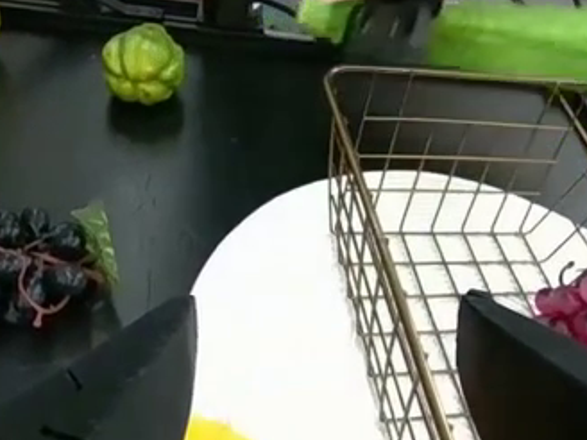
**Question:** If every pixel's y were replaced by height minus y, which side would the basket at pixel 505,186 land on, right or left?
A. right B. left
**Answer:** A

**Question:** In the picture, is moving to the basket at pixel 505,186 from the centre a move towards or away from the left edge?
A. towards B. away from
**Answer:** B

